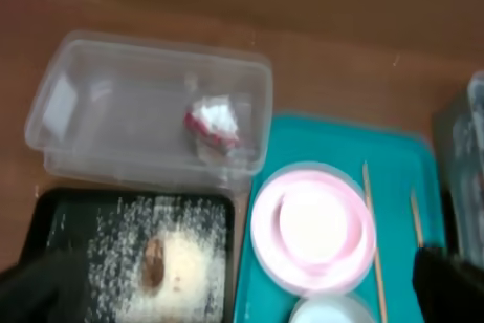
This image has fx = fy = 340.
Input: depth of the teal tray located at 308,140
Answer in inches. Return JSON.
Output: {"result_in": 23.3}
